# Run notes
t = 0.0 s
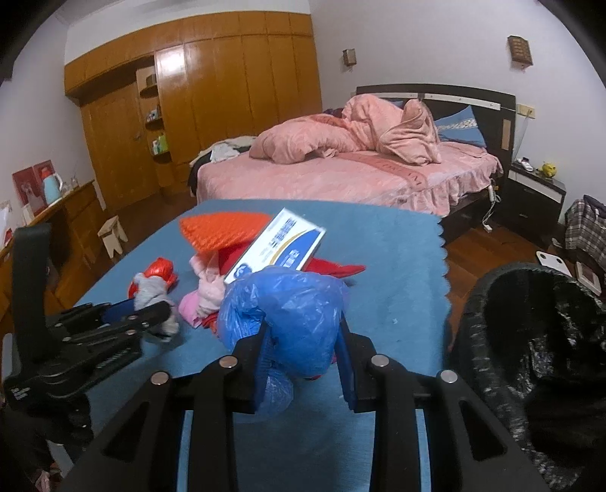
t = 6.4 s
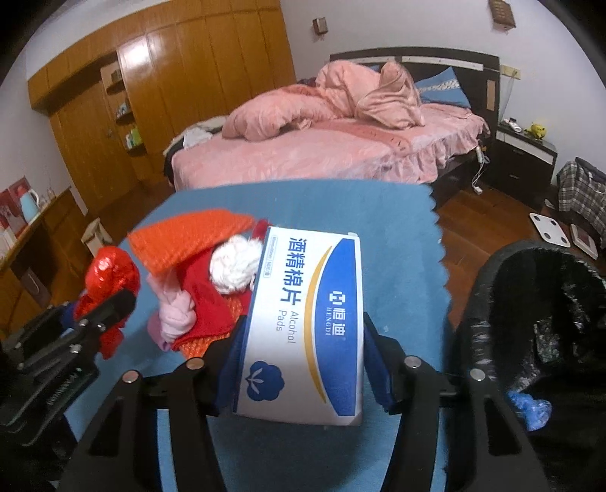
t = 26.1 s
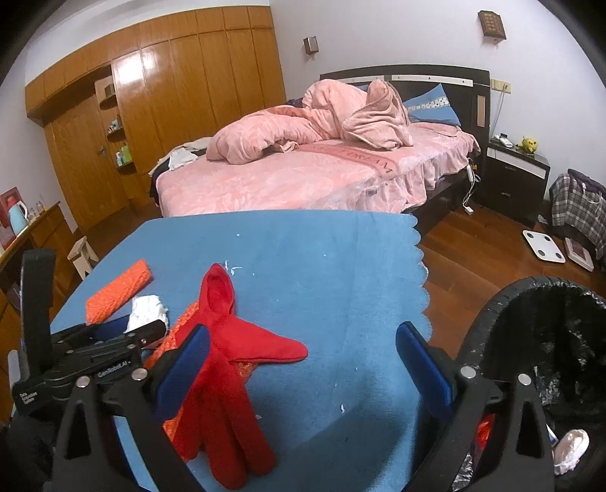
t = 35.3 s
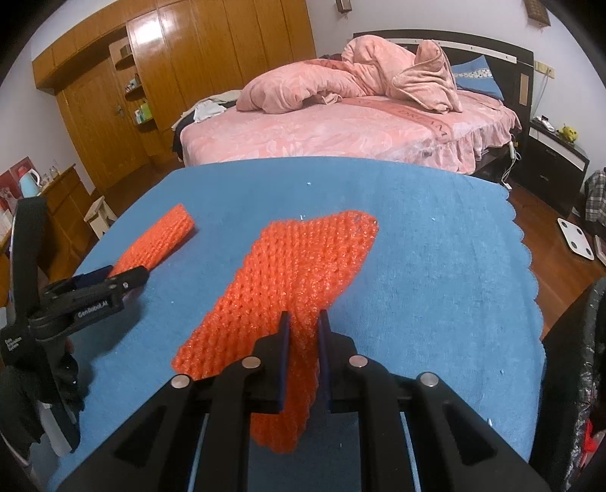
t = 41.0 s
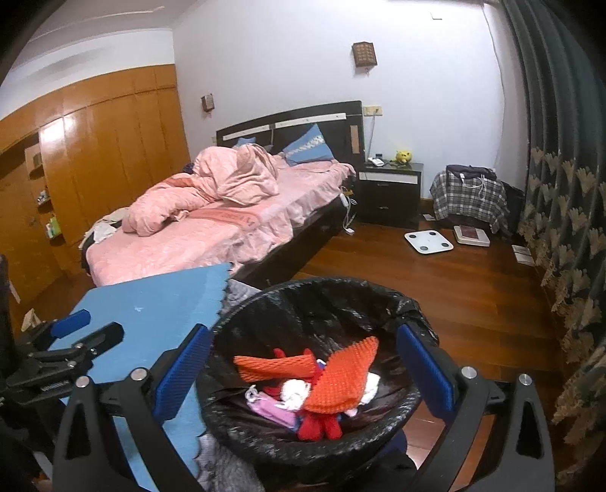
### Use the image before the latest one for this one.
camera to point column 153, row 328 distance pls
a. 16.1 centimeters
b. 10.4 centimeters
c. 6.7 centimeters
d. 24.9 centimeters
a.

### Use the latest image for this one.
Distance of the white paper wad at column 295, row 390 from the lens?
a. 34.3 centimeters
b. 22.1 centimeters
a.

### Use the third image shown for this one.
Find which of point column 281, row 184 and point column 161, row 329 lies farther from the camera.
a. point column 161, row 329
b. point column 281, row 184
b.

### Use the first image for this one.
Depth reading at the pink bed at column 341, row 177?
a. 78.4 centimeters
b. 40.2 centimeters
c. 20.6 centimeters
a.

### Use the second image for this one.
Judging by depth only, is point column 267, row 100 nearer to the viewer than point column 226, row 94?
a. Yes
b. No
a.

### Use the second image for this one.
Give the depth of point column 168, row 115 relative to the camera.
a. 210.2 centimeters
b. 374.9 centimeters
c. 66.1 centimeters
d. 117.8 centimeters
a.

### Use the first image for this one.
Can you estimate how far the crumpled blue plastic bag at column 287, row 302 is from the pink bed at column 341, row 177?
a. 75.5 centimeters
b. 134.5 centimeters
a.

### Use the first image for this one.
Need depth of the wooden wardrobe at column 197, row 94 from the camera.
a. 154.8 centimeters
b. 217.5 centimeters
b.

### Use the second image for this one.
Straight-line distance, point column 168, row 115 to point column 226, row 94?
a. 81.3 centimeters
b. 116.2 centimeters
a.

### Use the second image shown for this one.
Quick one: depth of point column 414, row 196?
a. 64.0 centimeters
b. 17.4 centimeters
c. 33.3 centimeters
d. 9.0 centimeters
c.

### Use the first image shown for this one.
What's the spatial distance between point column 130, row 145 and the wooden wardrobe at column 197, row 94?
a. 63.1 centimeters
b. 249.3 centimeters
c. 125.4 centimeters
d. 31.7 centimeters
c.

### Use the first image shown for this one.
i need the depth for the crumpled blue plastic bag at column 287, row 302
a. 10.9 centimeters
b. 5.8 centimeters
a.

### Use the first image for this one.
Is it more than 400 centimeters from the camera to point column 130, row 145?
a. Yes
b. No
b.

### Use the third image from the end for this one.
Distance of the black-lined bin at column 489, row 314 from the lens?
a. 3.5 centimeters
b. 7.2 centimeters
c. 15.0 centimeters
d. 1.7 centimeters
c.

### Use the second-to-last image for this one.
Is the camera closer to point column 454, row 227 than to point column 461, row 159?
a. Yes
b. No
a.

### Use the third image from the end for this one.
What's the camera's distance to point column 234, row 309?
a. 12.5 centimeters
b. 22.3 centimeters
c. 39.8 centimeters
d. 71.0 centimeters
b.

